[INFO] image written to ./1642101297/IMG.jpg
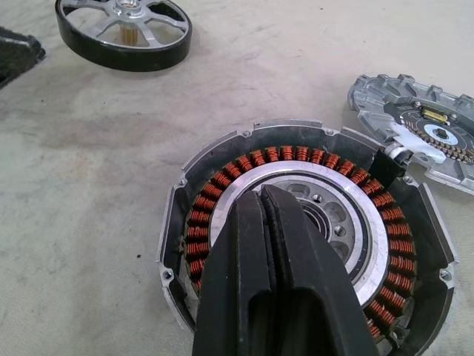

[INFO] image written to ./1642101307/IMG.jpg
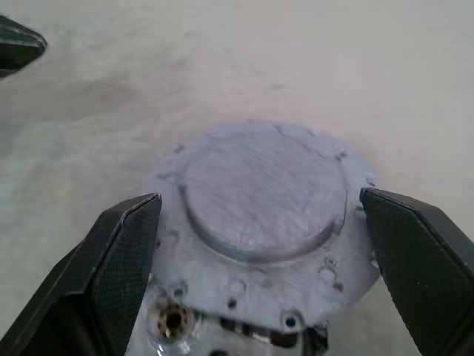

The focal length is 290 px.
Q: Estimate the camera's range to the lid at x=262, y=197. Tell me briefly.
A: About 9.7 centimetres.
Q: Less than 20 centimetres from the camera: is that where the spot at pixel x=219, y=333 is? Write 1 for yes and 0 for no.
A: 1
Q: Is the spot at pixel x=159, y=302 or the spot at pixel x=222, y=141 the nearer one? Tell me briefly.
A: Closer: the spot at pixel x=159, y=302
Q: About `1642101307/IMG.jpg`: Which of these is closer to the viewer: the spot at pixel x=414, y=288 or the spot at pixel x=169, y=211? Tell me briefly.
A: It looks like the spot at pixel x=414, y=288 is nearer.
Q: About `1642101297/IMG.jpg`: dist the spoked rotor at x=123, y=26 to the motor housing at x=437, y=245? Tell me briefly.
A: Just about 19.8 centimetres.
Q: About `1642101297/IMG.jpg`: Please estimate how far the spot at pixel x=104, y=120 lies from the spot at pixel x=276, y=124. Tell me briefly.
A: I get 9.7 centimetres.
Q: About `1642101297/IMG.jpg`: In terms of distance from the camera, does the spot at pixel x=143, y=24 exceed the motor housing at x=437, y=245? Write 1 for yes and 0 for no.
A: 1
